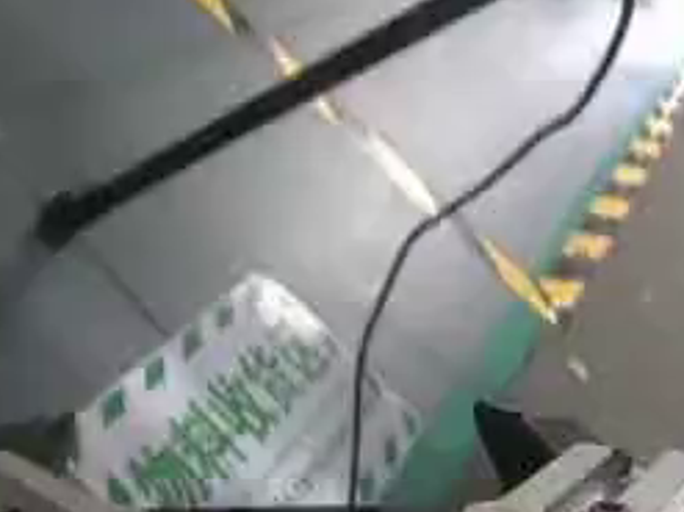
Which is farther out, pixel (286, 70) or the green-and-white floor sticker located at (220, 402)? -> pixel (286, 70)
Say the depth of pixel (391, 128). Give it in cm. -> 121.7 cm
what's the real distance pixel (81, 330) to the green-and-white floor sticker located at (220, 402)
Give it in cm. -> 11.9 cm
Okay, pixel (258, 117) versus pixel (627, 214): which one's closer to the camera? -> pixel (258, 117)
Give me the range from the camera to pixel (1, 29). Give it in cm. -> 87.1 cm
